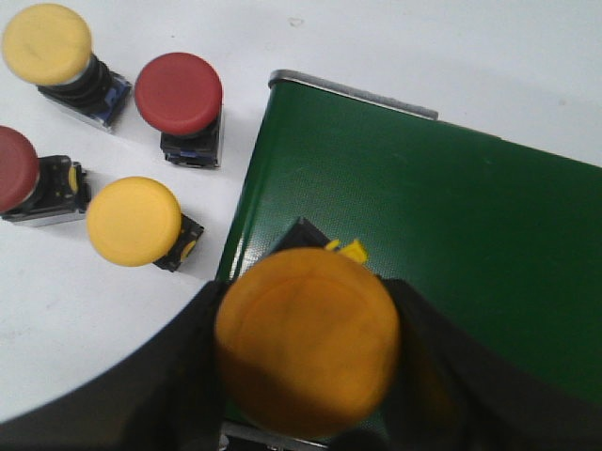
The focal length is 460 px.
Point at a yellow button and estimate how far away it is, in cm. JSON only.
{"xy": [134, 216], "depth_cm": 19.3}
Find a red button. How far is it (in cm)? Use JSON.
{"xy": [179, 93], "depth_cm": 20.4}
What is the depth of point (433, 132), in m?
0.217
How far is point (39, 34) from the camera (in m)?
0.204
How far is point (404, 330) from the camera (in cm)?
10.0
